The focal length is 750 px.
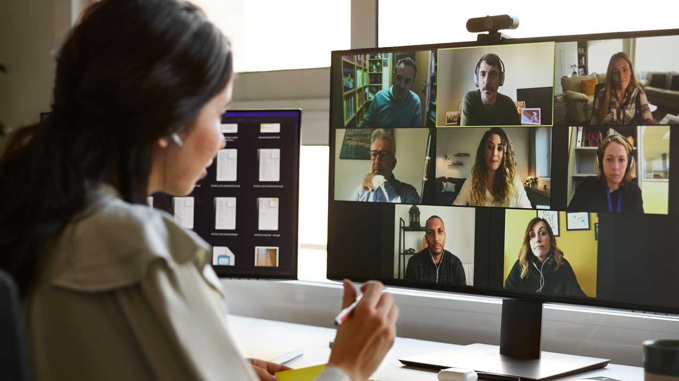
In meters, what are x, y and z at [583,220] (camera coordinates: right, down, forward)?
(0.39, 0.05, 1.20)

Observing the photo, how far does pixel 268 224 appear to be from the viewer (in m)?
1.56

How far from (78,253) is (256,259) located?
2.95ft

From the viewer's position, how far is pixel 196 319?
69cm

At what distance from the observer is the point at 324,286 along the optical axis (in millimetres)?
1860

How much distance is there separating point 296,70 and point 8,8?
41.0 inches

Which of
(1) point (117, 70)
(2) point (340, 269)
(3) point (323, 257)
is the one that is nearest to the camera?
(1) point (117, 70)

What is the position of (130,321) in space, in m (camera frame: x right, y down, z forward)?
(-0.18, 0.12, 0.66)

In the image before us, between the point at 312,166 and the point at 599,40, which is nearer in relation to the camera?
the point at 599,40

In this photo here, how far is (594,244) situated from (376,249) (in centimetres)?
40

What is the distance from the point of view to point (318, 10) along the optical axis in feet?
6.67

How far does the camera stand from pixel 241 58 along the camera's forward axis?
2.16 metres

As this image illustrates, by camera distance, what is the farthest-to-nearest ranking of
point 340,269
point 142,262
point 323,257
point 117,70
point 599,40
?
point 323,257, point 340,269, point 599,40, point 117,70, point 142,262

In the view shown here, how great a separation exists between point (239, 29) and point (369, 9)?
51 centimetres

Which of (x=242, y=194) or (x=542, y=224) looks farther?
(x=242, y=194)

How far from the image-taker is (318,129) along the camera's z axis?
1.92 meters

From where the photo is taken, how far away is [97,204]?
2.41 feet

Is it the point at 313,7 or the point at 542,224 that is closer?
the point at 542,224

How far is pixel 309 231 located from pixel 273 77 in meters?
0.45

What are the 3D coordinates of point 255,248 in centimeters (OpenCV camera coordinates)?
(-18, 12, 157)

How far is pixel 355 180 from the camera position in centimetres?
142

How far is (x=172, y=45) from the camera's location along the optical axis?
804 mm

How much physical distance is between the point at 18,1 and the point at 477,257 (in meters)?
1.77
